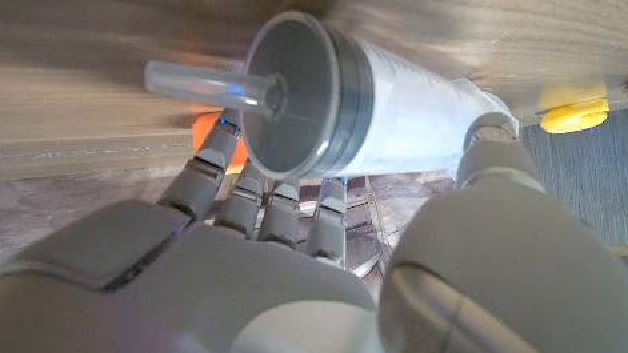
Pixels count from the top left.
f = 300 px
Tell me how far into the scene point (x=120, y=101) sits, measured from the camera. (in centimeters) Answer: approx. 15.4 centimeters
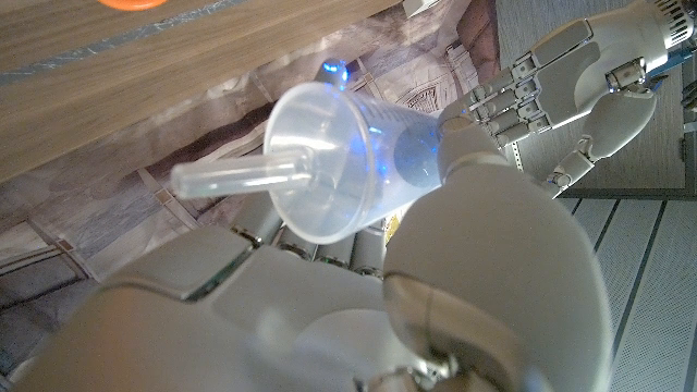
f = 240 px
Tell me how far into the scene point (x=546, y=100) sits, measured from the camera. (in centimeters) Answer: approx. 27.5 centimeters
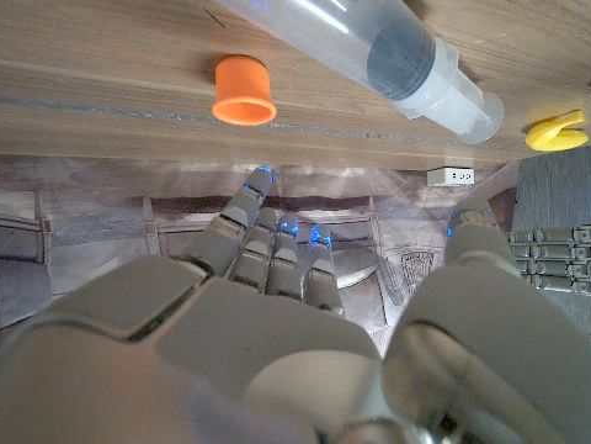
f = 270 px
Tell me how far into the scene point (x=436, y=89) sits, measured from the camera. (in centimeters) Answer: approx. 19.6 centimeters
